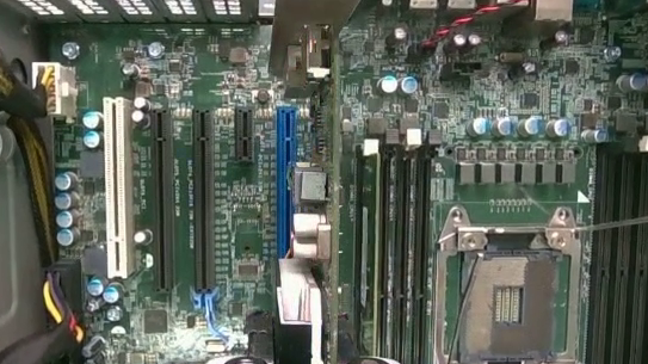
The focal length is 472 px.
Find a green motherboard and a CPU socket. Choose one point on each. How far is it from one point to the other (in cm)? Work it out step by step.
Green motherboard: at (214, 80), depth ≈ 23.2 cm
CPU socket: at (511, 300), depth ≈ 24.2 cm
Offset in the image plane ≈ 18.9 cm
Depth offset = 24.2 - 23.2 = 1.0 cm
Total distance = sqrt(offset in the image plane^2 + depth offset^2) = sqrt(18.9^2 + 1.0^2) = 18.9 cm
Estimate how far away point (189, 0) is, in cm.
19.7
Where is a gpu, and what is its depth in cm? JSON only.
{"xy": [300, 312], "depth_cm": 12.1}
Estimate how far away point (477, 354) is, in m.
0.242
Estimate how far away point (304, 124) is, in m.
0.233
